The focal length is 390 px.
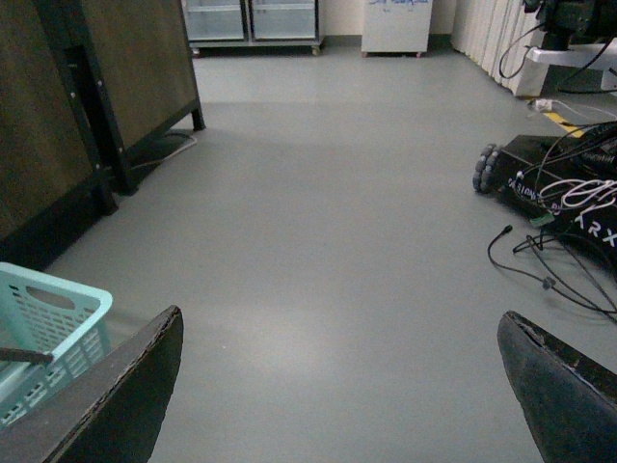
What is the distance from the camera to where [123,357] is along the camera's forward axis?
3.02 inches

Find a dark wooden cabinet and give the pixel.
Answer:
(58,126)

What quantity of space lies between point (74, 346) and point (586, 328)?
2.927 feet

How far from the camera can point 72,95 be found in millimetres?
1004

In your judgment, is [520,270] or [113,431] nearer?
[113,431]

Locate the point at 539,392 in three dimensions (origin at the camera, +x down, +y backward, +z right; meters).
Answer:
(0.034, -0.084, 0.051)

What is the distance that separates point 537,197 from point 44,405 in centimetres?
113.5

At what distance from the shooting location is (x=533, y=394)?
86 millimetres

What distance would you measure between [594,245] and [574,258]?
7.0 cm

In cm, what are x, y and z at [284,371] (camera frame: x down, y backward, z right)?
(24.5, -69.2, -4.3)

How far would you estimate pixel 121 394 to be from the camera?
71 millimetres

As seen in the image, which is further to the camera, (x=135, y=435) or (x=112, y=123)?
(x=112, y=123)

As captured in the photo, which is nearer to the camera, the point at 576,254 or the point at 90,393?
the point at 90,393

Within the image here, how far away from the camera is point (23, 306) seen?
64.7 centimetres

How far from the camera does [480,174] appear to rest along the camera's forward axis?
116.4cm

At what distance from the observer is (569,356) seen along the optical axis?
0.260 feet

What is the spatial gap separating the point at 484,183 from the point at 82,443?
1250 millimetres

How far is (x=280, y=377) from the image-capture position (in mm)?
683
